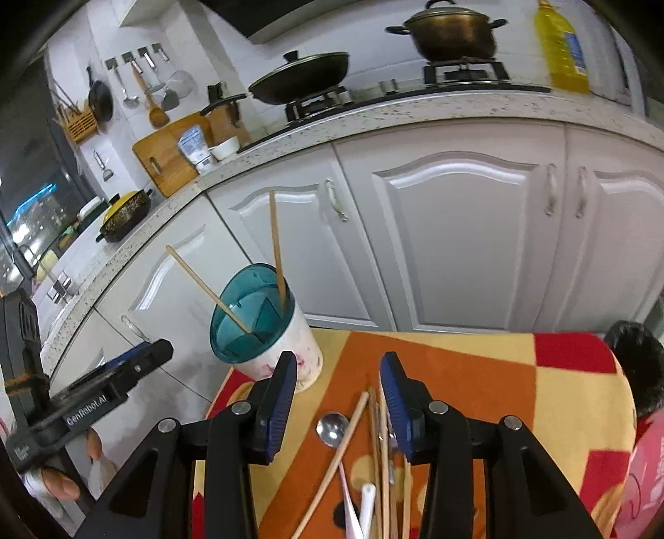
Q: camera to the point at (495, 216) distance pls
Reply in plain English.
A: The point at (495, 216) has a depth from the camera of 41.0 centimetres.
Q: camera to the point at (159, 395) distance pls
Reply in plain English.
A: The point at (159, 395) has a depth from the camera of 55.4 centimetres.
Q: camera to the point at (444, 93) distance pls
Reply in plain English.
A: The point at (444, 93) has a depth from the camera of 28.9 centimetres.
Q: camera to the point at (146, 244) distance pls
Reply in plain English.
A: The point at (146, 244) has a depth from the camera of 51.9 centimetres.
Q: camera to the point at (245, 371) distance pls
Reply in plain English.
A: The point at (245, 371) has a depth from the camera of 26.8 centimetres.
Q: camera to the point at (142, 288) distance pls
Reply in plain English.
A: The point at (142, 288) has a depth from the camera of 52.3 centimetres.
